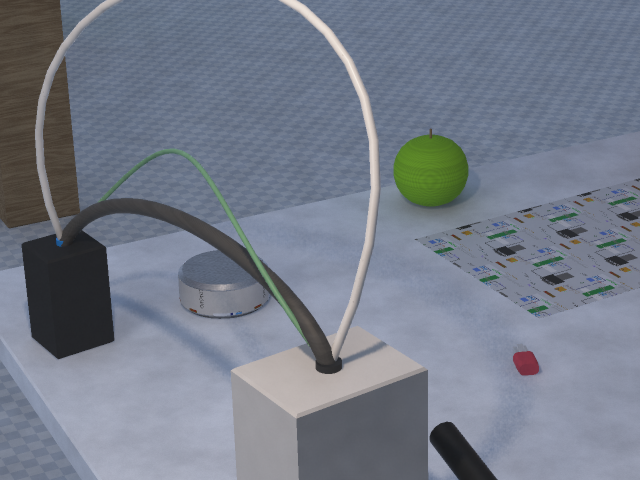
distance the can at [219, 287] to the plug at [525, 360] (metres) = 0.29
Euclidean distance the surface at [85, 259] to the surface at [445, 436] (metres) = 0.41
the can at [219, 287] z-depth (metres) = 1.53
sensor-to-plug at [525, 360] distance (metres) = 1.43
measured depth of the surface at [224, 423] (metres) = 1.37
